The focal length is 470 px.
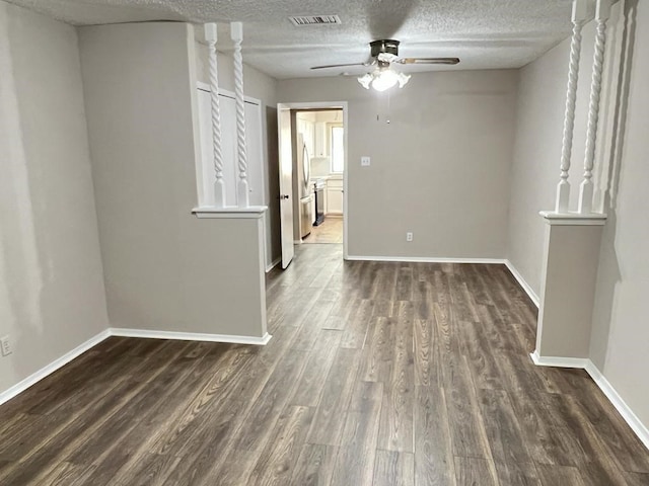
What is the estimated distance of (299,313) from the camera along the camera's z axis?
14.1 feet

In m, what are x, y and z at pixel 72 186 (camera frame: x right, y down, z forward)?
(-1.82, -0.41, 3.36)

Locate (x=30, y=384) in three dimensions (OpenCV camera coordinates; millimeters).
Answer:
(-1885, 909, 2994)

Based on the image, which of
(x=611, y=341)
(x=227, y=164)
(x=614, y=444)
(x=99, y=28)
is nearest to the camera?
(x=614, y=444)

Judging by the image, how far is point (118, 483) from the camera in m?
2.11

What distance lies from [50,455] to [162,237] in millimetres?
1692

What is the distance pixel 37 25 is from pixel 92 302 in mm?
1960

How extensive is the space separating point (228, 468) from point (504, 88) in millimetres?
5183

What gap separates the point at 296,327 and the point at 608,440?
233 centimetres

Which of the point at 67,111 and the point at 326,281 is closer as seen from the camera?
the point at 67,111

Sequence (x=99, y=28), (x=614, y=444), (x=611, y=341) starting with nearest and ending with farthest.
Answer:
1. (x=614, y=444)
2. (x=611, y=341)
3. (x=99, y=28)

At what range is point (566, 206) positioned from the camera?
312 centimetres

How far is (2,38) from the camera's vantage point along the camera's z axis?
2.75m

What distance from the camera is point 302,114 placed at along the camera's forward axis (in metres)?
8.44

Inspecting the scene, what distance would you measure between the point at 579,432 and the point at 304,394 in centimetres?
153

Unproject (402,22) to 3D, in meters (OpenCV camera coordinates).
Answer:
(0.57, -1.63, 3.46)

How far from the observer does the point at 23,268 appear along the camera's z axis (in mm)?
2957

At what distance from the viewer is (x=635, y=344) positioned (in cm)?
252

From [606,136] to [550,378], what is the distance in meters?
1.60

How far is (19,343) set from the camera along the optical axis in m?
2.94

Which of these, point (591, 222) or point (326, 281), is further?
point (326, 281)

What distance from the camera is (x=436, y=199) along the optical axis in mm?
5980

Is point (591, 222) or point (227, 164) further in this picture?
point (227, 164)
